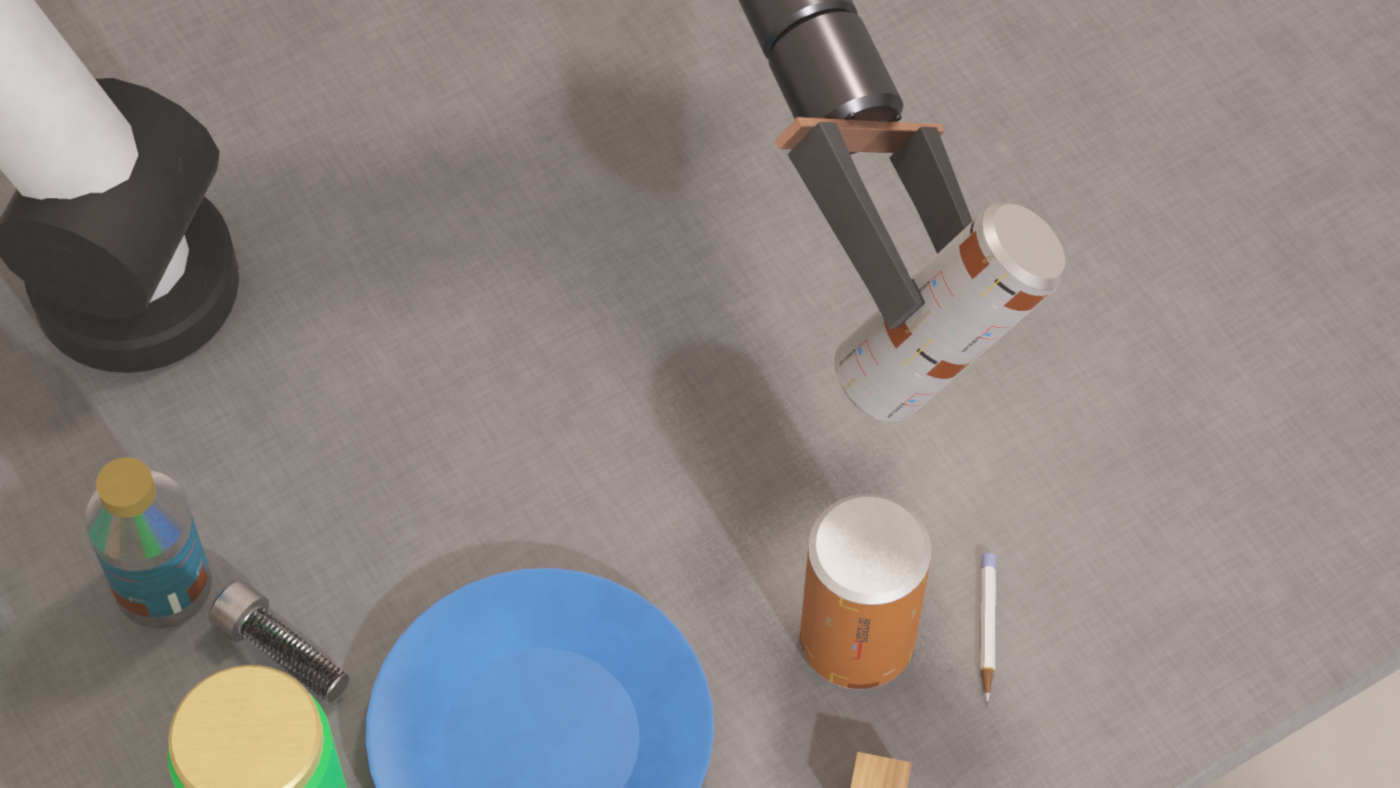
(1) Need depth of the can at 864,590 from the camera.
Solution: I'd say 1.43 m.
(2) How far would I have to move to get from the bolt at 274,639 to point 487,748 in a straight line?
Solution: The distance is about 0.14 m.
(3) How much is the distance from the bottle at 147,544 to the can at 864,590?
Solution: Around 0.39 m, point to point.
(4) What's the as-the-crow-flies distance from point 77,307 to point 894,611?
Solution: That's roughly 0.52 m.
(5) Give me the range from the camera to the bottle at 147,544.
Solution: Depth: 1.47 m.
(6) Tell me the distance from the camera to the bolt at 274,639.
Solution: Somewhere near 1.53 m.
